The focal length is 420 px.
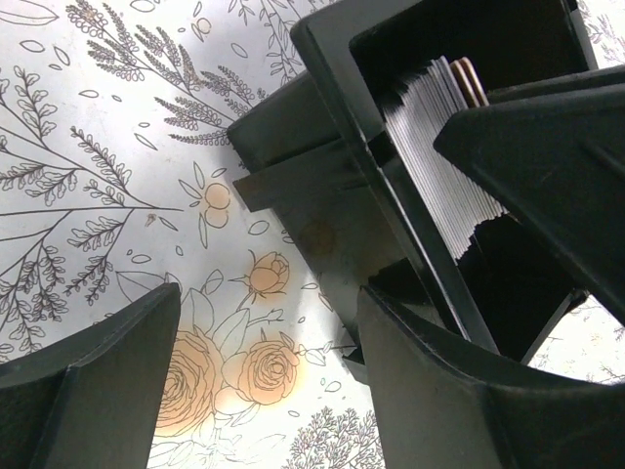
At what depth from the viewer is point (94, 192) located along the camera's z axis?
0.137 meters

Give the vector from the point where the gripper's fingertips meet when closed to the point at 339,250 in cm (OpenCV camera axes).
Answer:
(2.5, -1.5, 0.3)

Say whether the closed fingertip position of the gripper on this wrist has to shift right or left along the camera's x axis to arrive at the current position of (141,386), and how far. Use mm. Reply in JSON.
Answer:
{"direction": "left", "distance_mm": 29}

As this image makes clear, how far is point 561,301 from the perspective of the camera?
196mm

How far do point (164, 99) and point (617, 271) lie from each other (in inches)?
5.83

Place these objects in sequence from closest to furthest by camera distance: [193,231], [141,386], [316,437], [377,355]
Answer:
[141,386] → [377,355] → [193,231] → [316,437]

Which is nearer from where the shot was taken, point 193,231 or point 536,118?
point 536,118

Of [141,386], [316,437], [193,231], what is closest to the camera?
[141,386]

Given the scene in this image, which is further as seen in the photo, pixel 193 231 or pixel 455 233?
pixel 193 231

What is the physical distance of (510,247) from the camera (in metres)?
0.211

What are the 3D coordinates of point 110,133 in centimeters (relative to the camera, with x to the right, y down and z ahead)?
(-7.0, -3.5, 14.0)

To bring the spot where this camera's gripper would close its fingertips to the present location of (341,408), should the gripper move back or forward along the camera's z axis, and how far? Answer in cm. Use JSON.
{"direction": "forward", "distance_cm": 4.1}

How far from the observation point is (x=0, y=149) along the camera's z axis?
4.80 inches

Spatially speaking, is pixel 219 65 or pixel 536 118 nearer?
pixel 536 118

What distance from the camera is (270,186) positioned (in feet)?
0.483

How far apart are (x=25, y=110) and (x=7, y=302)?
2.40 inches

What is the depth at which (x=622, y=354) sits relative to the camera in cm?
33.6

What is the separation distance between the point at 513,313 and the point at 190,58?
17.7 centimetres

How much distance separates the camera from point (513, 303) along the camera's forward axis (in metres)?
0.203

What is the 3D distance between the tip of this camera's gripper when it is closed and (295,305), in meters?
0.033

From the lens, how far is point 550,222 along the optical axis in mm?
113

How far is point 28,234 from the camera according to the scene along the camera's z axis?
4.93 inches

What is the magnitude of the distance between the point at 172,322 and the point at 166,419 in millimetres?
38

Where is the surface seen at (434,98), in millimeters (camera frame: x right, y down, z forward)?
(36, -41, 130)

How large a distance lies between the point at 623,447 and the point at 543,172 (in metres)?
0.080

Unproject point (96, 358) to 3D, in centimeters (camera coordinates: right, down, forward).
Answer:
(-4.3, 2.4, 7.9)
